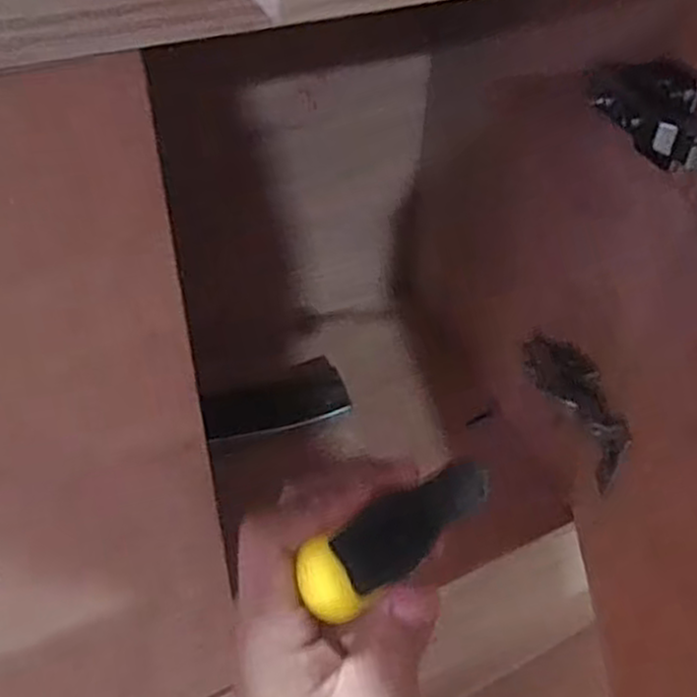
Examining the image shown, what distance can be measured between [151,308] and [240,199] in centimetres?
37.0

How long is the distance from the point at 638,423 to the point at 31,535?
330 millimetres

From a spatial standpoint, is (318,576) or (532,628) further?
(532,628)

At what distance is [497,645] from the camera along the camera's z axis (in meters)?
0.897

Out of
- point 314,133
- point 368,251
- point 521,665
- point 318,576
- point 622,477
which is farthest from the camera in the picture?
point 521,665

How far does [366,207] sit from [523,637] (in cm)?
54.7

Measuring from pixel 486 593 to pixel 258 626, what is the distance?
696 millimetres

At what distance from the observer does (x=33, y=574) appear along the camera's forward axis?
0.322 metres

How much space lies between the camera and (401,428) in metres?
0.649

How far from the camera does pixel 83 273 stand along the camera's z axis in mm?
223

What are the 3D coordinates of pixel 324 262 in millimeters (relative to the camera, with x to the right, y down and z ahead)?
(-21, -76, 671)

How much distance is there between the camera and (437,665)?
2.934 feet

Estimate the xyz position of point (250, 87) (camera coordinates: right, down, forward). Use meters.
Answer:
(-0.073, -0.196, 0.568)

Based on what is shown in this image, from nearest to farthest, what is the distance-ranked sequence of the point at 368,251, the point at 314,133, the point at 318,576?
the point at 318,576 → the point at 314,133 → the point at 368,251

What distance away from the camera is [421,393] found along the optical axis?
66.3 centimetres

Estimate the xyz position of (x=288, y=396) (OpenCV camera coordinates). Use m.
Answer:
(-0.046, 0.037, 0.604)

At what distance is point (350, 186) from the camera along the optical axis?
650 millimetres

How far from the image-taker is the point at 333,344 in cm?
68.8

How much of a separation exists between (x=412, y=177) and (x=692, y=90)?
0.322 meters

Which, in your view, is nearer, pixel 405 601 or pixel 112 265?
pixel 112 265

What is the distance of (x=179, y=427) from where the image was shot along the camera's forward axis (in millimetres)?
300

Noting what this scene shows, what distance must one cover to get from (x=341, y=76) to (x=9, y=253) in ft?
1.439

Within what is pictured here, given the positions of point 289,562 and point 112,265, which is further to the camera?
point 289,562
